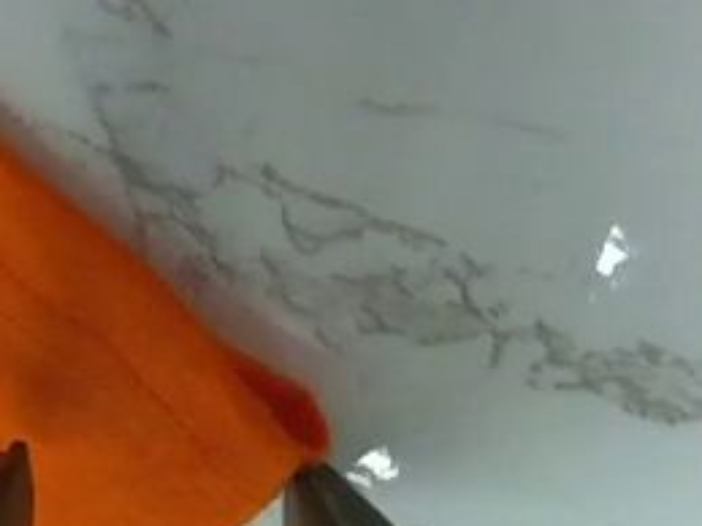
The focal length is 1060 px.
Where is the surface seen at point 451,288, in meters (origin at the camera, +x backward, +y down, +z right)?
(-0.129, 0.003, 0.011)

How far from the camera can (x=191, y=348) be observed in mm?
138

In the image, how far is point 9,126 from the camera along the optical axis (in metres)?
0.123

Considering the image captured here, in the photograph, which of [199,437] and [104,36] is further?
[199,437]

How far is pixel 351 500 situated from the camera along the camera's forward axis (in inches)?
4.77

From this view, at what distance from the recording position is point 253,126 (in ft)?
0.392

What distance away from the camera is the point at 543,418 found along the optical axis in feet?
0.454

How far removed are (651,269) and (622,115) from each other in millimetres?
19

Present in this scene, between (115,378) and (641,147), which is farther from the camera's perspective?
(115,378)

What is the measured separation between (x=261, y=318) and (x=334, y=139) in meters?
0.028

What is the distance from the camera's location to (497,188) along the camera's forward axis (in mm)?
121

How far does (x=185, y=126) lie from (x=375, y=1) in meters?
0.026

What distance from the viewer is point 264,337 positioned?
13.7 centimetres

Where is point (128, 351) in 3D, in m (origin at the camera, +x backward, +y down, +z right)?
(-0.139, 0.012, -0.030)

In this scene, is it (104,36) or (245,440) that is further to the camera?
(245,440)

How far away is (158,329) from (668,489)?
69 mm

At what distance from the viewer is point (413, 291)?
0.130m

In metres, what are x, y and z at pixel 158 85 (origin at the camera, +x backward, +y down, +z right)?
(-0.118, -0.020, -0.022)

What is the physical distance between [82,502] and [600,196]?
89mm

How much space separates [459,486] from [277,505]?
0.027 metres

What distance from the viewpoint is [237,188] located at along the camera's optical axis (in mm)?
124
